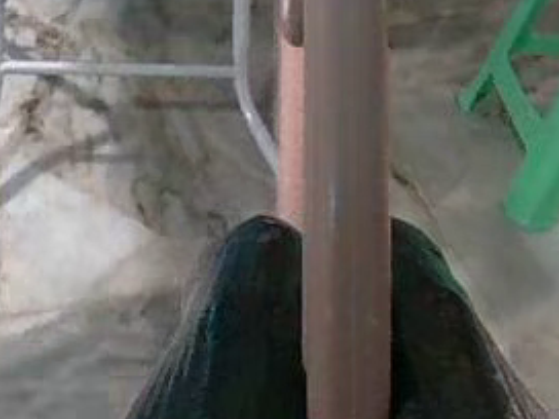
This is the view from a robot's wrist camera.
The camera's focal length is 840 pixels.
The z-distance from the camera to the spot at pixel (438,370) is 0.065 m.
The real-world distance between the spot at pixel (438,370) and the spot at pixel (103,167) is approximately 1.148 m.
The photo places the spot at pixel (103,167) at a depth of 1.179 m.
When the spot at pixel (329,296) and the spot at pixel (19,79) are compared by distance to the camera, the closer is the spot at pixel (329,296).
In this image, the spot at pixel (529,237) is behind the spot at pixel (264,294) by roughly 1.175 m.
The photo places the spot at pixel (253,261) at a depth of 0.074 m.
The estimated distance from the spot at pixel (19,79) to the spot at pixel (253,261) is 1.282 m.
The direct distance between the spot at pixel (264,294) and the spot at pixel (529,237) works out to 1.232 m.
